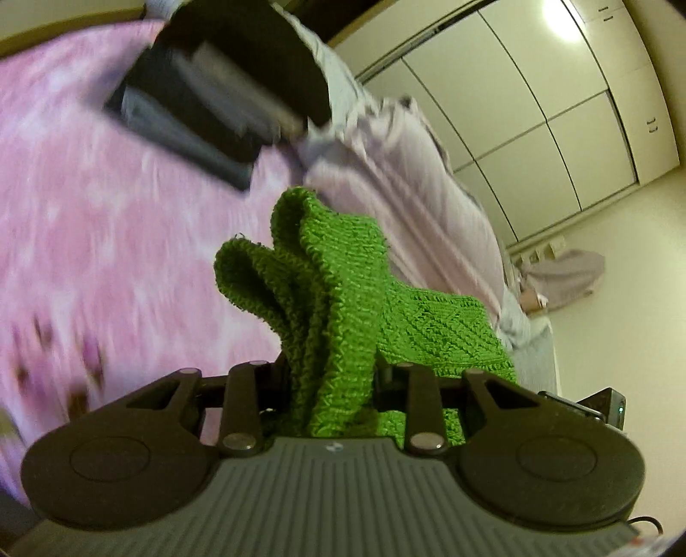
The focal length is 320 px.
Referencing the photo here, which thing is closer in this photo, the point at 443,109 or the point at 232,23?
the point at 232,23

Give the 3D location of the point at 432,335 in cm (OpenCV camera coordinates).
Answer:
(5.7, 3.8, 17.4)

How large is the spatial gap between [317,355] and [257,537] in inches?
2.61

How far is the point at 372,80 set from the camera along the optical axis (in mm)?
1841

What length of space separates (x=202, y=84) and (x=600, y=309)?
84.06 inches

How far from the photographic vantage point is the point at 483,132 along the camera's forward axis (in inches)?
72.55

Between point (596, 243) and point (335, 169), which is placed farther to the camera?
point (596, 243)

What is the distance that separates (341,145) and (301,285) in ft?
2.083

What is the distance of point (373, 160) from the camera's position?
2.197 ft

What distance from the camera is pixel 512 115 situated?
66.79 inches

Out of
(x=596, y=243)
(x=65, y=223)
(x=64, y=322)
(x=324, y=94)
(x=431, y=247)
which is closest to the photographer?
(x=64, y=322)

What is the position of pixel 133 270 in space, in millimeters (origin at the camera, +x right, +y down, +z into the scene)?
(-258, 1, 351)

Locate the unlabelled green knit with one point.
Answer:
(343,274)

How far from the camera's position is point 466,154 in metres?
1.983

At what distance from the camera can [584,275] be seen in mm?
1603

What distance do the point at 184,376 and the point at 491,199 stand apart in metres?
2.448

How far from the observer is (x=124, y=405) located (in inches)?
2.49

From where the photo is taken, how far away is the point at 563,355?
141.0 centimetres
